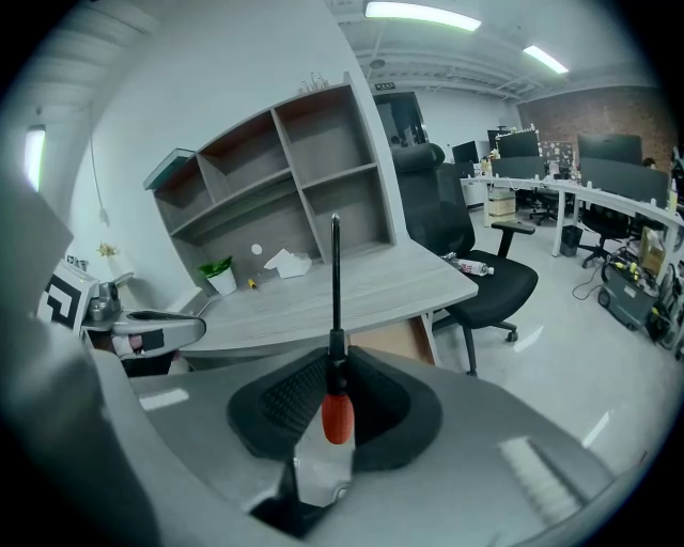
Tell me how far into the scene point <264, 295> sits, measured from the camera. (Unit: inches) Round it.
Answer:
Maybe 20 in.
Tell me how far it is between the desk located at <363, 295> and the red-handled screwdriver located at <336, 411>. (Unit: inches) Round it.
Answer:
Straight line: 11 in.
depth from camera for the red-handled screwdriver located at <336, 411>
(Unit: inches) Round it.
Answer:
4 in from the camera.
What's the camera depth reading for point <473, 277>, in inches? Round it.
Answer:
The camera is 26 in from point <473, 277>.
